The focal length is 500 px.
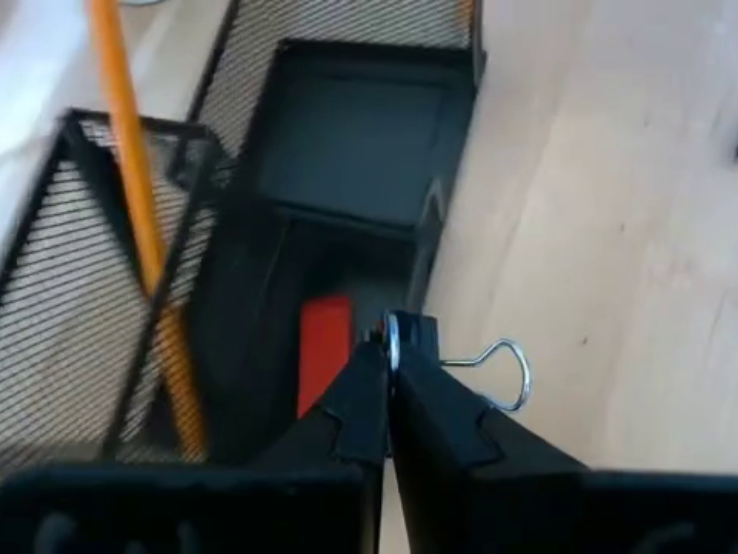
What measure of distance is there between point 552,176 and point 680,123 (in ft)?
0.171

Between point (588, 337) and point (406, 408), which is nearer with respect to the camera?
point (406, 408)

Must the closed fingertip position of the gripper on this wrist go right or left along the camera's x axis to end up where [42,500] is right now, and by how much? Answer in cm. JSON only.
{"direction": "left", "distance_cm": 2.4}

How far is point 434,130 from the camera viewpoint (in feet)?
0.733

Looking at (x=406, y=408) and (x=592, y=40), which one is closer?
(x=406, y=408)

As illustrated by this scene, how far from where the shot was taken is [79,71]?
0.283 m

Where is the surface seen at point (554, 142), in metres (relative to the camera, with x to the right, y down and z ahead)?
(0.077, -0.056, 0.214)

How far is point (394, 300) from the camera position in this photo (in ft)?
0.663

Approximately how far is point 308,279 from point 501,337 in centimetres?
7.9

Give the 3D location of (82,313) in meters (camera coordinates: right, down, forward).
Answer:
(-0.140, 0.018, 0.231)

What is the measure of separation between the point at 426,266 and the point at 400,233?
1.7 cm

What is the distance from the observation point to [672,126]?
20.7cm

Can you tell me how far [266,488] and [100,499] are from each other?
0.46 inches

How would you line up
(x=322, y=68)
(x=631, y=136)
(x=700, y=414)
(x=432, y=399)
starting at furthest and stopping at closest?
(x=322, y=68) → (x=631, y=136) → (x=700, y=414) → (x=432, y=399)

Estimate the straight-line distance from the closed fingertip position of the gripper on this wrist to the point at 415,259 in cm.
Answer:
9.0

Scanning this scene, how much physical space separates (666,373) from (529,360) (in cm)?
4.5

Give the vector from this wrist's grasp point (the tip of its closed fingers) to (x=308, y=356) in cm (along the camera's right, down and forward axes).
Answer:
(-2.5, 1.1, 8.6)

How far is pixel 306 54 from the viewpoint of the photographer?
0.810 feet

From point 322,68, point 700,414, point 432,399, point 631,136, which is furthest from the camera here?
point 322,68

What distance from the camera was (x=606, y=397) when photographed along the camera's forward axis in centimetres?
18.2

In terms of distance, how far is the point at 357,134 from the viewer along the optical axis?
0.231 m

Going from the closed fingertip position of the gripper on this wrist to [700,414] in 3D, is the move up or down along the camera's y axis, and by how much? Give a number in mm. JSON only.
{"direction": "down", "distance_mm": 26}

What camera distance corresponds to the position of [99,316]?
230 millimetres

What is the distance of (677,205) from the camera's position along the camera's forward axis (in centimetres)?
19.8

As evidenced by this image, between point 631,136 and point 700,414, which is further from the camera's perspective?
point 631,136

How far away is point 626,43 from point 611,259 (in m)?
0.098

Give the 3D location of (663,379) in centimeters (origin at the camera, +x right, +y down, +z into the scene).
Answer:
(10.2, 3.6, 18.1)
